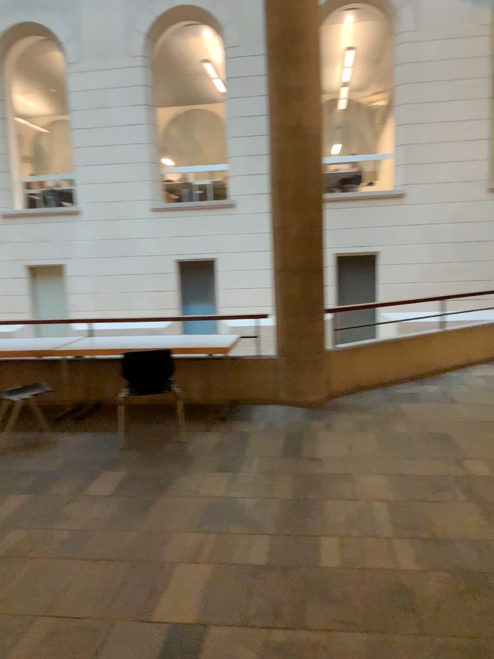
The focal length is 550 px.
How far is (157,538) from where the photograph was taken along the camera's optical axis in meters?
3.02

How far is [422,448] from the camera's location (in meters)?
4.17

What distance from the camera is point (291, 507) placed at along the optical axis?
3.33 m

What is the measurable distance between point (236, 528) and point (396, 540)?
0.88 m

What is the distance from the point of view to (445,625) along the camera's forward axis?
2230 mm

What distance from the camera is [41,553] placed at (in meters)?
2.91

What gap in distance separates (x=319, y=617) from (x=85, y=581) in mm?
1139

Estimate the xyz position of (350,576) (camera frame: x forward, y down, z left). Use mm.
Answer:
(2586, 1178, -482)

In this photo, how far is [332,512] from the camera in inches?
127

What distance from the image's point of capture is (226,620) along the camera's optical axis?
233 centimetres

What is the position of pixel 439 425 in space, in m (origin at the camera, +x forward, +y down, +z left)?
(4.66, 0.83, -1.64)

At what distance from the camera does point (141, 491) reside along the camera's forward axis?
11.9 ft

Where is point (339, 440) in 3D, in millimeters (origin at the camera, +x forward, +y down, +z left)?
(4453, 918, -747)

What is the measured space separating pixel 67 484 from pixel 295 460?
164cm

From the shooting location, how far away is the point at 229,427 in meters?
4.94
